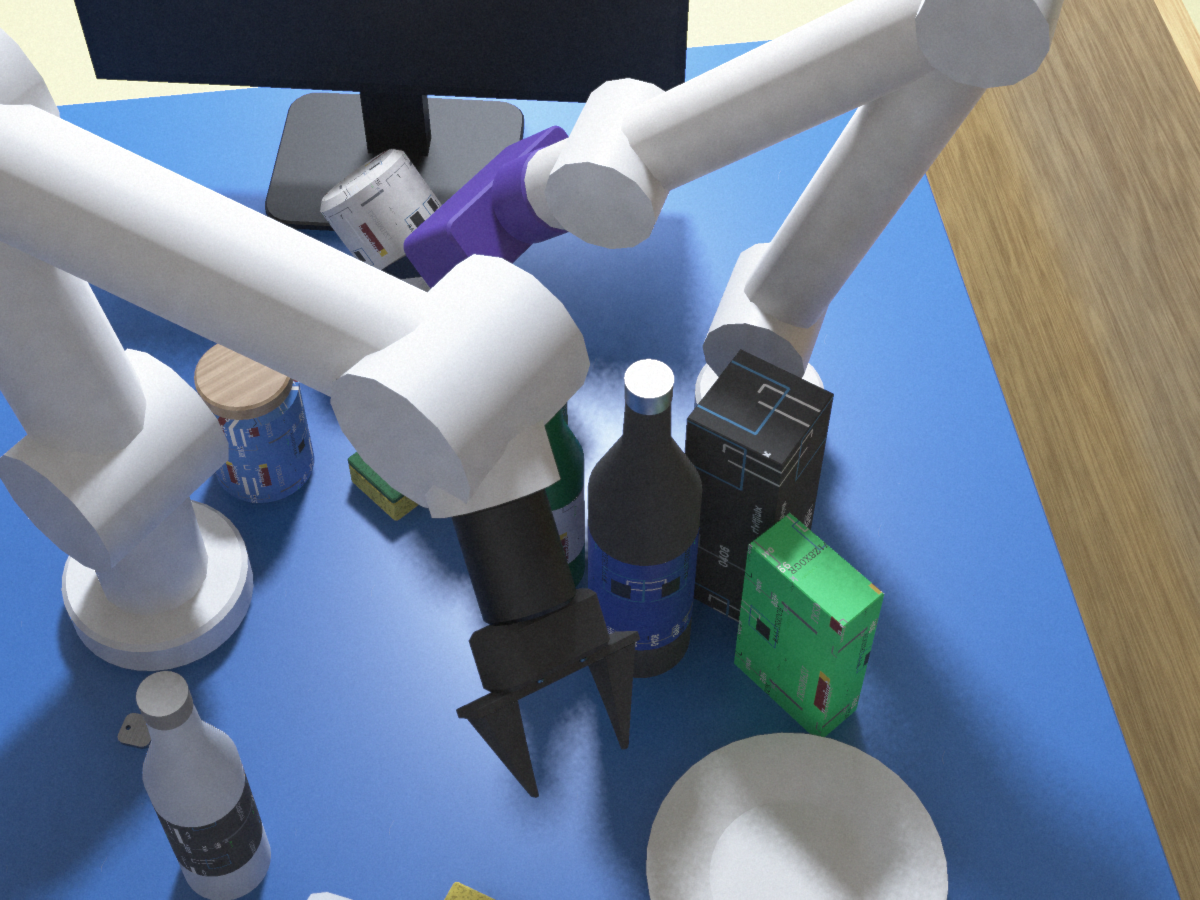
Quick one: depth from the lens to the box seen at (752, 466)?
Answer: 1.19 metres
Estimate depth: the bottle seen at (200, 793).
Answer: 1.10 metres
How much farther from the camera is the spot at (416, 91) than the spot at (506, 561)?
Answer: 0.52 metres
